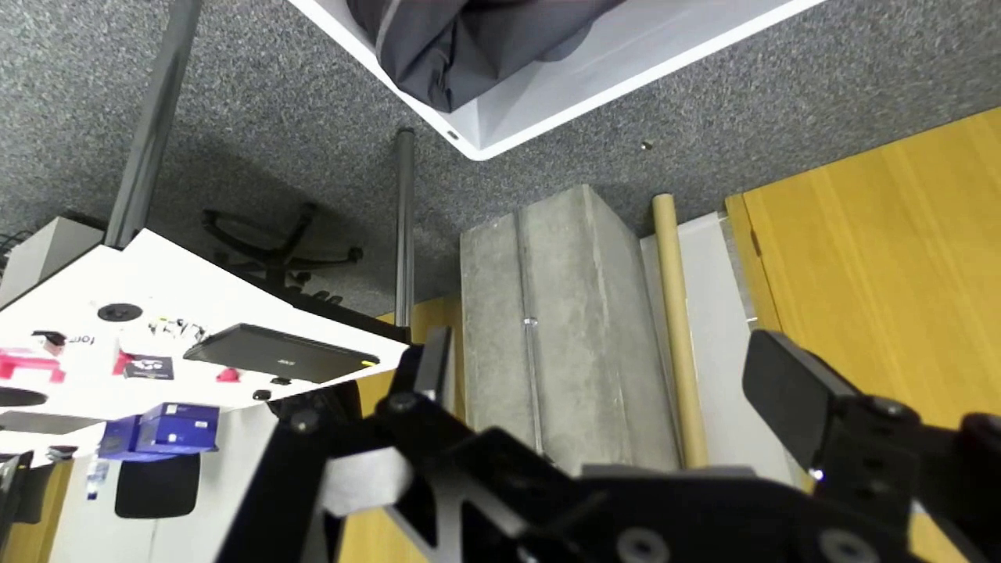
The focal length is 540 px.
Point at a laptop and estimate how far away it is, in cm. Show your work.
Position in the image: (282, 353)
Edge pixels: (205, 339), (357, 371)
Span in pixels = √((357 − 205)² + (371 − 339)²) = 155 px
Actual span ≈ 37.1 cm
Distance = focal length × actual span ÷ span in pixels = 540 × 37.1 ÷ 155 = 129.3 cm
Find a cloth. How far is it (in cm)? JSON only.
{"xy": [486, 47], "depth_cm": 46.3}
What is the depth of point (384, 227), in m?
2.175
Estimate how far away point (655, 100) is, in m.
1.596
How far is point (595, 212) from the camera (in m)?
1.963
